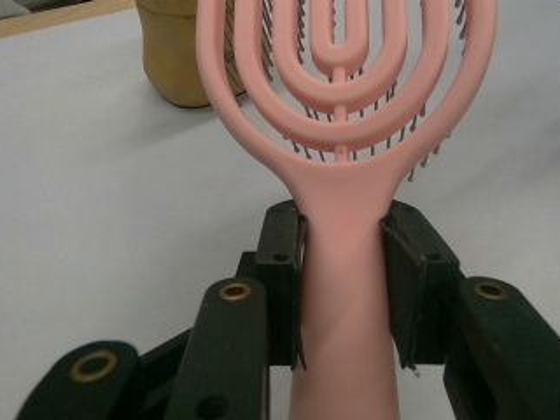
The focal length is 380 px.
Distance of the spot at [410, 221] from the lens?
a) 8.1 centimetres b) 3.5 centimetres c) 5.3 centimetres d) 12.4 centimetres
a
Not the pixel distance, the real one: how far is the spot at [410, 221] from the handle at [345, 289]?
2.1 centimetres
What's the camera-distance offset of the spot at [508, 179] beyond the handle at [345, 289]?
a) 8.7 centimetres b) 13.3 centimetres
b
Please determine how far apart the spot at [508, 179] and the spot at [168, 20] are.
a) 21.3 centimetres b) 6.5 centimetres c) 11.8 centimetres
a
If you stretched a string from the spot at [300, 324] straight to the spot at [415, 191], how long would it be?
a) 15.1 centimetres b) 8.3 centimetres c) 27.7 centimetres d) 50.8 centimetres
a
